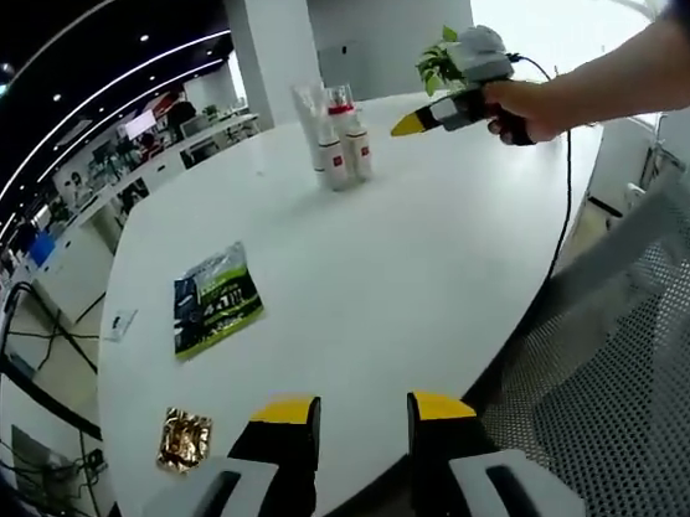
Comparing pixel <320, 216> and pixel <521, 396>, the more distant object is pixel <320, 216>.
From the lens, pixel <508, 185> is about 14 inches away.
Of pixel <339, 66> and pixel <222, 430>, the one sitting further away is pixel <339, 66>.
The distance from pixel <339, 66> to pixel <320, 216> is 130 inches.
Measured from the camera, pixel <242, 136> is 151 inches away.
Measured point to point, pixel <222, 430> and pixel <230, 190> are 20 inches apart.
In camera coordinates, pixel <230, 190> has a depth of 21 inches.
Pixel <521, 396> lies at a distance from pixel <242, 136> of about 183 inches.
